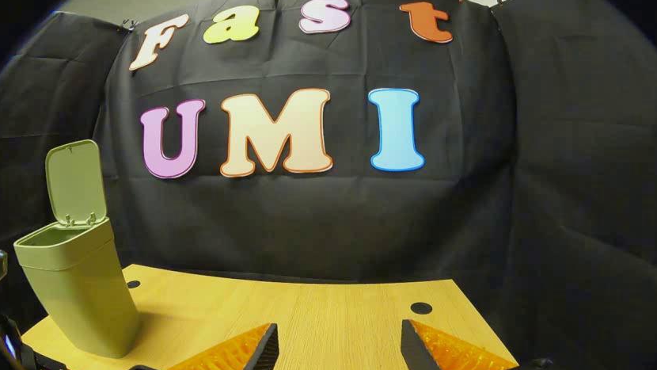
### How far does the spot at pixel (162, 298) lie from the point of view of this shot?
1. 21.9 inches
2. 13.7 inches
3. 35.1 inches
1.

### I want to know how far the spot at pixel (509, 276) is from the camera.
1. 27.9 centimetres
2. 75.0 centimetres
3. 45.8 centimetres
2.

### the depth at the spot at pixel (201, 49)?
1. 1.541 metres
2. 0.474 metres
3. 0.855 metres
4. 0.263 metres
3.

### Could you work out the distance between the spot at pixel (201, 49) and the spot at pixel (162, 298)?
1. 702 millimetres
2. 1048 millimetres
2.

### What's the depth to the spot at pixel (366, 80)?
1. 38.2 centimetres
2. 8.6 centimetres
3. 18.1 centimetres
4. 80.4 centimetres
4.

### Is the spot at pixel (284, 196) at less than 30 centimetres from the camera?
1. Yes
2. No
2.

